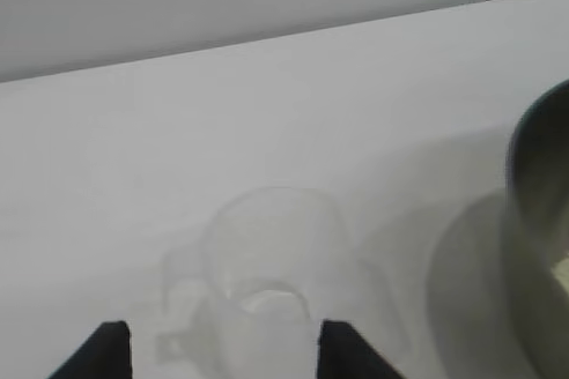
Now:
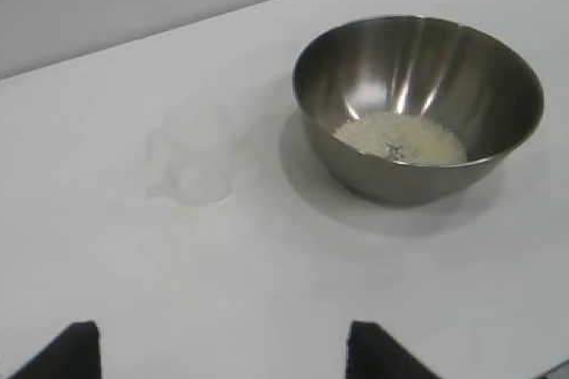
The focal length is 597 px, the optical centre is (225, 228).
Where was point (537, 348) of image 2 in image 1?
out of view
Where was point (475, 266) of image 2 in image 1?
out of view
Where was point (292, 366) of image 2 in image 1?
out of view
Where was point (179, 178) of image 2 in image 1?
[220, 339]
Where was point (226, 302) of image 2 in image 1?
out of view
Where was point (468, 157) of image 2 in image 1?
out of view
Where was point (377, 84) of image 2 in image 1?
out of view
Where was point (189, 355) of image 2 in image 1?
out of view
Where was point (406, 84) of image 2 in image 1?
out of view
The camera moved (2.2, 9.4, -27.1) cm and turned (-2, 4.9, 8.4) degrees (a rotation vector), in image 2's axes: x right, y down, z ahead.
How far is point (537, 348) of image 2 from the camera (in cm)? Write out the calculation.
Same point in image 1: out of view, so can't triangulate
Depth ~ 44.8 cm
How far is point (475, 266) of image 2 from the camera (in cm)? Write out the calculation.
Same point in image 1: out of view, so can't triangulate
Depth ~ 49.7 cm
